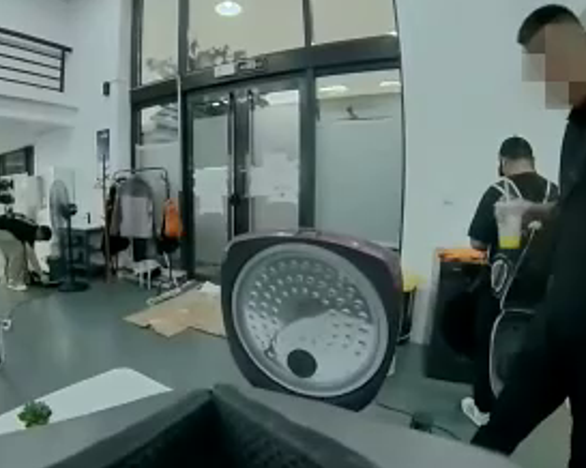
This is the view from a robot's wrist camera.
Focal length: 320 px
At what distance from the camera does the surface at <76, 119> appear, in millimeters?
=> I'd estimate 3816 mm.
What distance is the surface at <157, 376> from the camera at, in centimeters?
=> 192.0 cm or so.
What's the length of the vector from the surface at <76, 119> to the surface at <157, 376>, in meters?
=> It comes to 3.930 m.
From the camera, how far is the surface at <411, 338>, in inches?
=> Somewhere near 108.3 in.
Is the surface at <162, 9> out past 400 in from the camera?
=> no
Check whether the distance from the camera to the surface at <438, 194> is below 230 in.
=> yes
